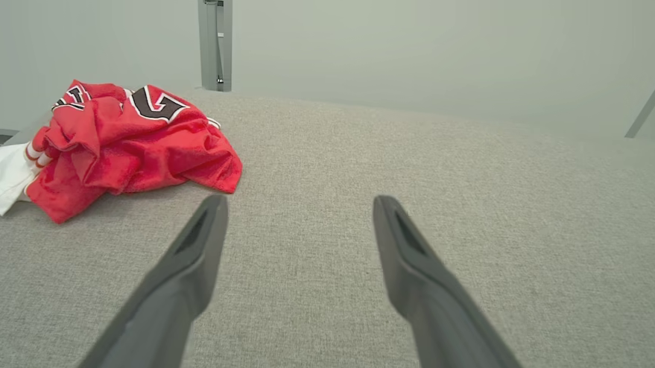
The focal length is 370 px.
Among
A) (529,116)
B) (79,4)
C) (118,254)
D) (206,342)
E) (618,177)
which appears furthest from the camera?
(529,116)

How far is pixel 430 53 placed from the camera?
2.483 feet

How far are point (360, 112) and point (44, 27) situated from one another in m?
0.679

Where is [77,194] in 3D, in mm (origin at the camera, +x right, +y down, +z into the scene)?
(-182, 7, 244)

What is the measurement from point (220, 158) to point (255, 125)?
118mm

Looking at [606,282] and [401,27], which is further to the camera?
[401,27]

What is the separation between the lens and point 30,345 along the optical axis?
0.188 metres

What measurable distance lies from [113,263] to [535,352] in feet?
0.914

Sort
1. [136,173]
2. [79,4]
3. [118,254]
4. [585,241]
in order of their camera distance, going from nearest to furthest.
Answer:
1. [118,254]
2. [136,173]
3. [585,241]
4. [79,4]

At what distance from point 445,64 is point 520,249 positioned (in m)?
0.567

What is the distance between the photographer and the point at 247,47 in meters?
0.724

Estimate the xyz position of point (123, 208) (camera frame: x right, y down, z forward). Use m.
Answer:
(-0.161, 0.019, 0.270)

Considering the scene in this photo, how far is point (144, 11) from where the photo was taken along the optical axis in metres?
0.671

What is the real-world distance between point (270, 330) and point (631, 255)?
298mm

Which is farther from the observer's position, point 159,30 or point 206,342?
point 159,30

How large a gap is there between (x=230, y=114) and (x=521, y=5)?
614 mm

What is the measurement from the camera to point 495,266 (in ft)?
0.912

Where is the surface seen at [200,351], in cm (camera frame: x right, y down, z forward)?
(-7.4, 9.7, 20.2)

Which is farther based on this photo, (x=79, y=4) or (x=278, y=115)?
(x=79, y=4)

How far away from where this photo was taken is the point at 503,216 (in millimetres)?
325

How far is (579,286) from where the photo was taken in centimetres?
27.7

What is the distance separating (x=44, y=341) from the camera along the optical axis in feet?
0.627

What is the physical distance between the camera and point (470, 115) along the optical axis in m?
0.836
